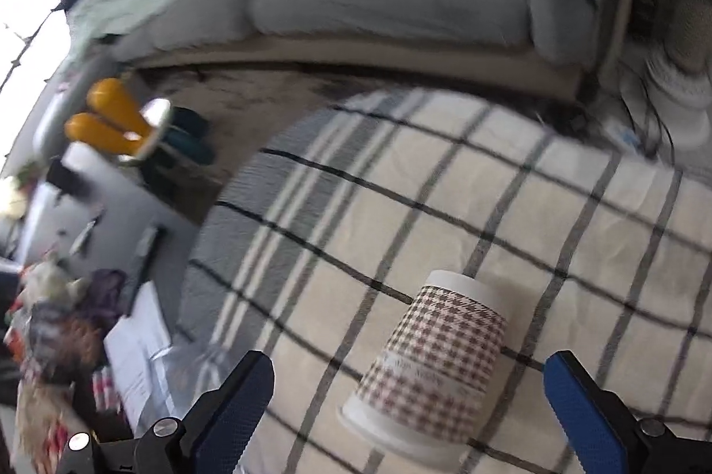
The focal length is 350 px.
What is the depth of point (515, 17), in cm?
45.7
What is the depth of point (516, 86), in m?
0.642
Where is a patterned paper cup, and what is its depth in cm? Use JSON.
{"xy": [417, 402], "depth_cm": 14.9}
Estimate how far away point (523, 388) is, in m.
0.197
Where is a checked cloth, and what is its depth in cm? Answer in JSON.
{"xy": [621, 262], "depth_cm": 20.1}
